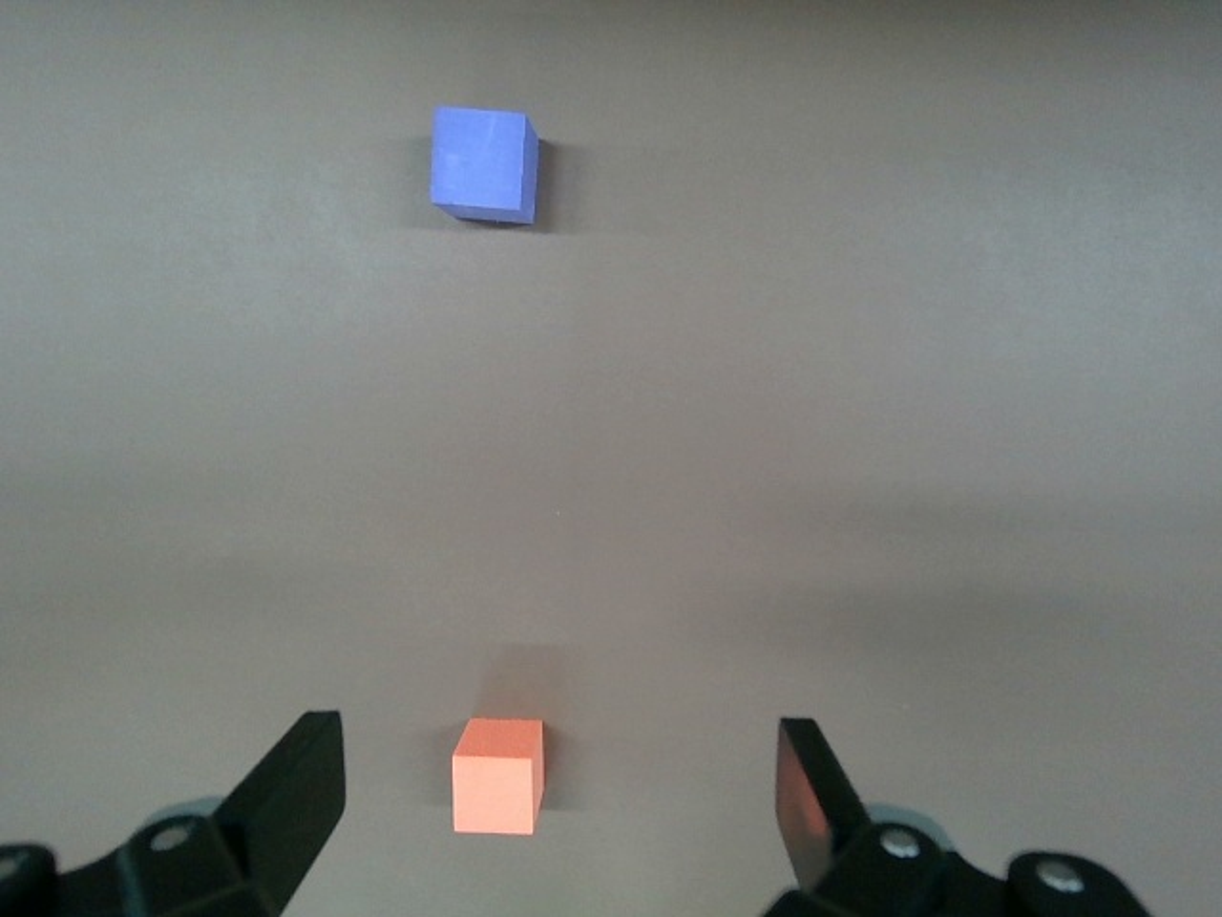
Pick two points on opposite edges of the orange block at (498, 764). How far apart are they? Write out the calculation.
True size ~ 8.2 cm
Endpoints: (498, 719), (498, 831)
Apparent size = 831 - 719 = 112 px
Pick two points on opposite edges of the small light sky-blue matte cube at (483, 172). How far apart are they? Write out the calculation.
True size ~ 6.5 cm
Endpoints: (480, 218), (488, 111)
Apparent size = sqrt((488 - 480)**2 + (218 - 111)**2) = 107 px
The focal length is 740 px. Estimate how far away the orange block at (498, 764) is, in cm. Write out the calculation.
Depth = focal length * true size / apparent size = 740 * 8.2 / 112 = 54.2 cm
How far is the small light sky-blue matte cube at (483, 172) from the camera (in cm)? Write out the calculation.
Depth = focal length * true size / apparent size = 740 * 6.5 / 107 = 45.0 cm
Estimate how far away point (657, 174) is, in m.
0.526
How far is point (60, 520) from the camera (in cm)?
58.2
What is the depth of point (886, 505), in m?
0.559
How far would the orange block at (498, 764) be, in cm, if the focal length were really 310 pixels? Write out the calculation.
Depth = focal length * true size / apparent size = 310 * 8.2 / 112 = 22.7 cm
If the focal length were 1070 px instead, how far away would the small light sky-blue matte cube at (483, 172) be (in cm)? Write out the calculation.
Depth = focal length * true size / apparent size = 1070 * 6.5 / 107 = 65.0 cm
